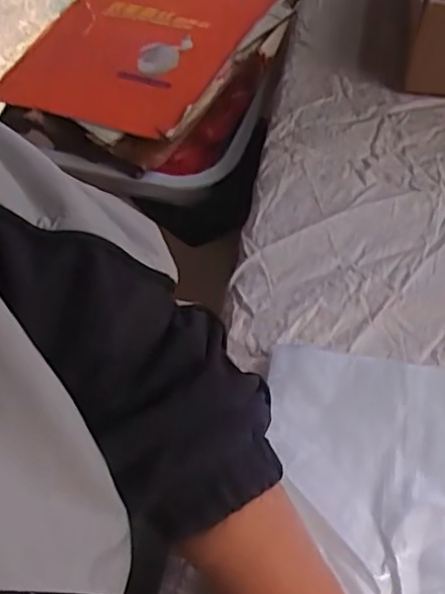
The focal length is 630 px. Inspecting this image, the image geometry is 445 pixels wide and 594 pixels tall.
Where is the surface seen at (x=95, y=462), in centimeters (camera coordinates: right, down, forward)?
(-5.5, 7.2, 27.0)

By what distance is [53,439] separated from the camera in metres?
0.250

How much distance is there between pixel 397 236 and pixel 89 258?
1.100 ft

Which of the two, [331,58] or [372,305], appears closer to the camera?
[372,305]

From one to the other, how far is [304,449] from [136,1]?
634mm

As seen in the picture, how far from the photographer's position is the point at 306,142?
0.603m

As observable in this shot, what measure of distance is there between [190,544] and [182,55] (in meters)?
0.568

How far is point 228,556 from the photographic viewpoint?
0.306 metres

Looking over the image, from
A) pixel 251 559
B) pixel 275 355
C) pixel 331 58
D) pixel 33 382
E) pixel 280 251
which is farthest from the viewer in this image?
pixel 331 58

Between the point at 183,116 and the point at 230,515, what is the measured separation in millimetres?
449

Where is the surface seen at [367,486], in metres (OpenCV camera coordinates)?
(0.093, 0.122, 0.397)

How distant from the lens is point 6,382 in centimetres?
23.0

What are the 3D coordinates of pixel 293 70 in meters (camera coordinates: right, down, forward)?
(0.074, -0.231, 0.674)

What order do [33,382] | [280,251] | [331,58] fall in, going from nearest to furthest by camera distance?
[33,382] → [280,251] → [331,58]

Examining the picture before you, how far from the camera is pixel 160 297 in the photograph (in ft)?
0.966

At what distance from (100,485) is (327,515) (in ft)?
0.558

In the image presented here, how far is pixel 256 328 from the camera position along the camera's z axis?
1.614 feet

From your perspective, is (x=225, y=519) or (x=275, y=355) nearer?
(x=225, y=519)

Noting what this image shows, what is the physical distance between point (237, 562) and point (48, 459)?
11.5 centimetres

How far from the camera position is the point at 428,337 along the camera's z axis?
1.547ft

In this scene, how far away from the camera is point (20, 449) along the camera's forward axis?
0.239 meters

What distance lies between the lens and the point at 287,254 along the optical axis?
1.722 ft

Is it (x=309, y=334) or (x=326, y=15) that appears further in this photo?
(x=326, y=15)
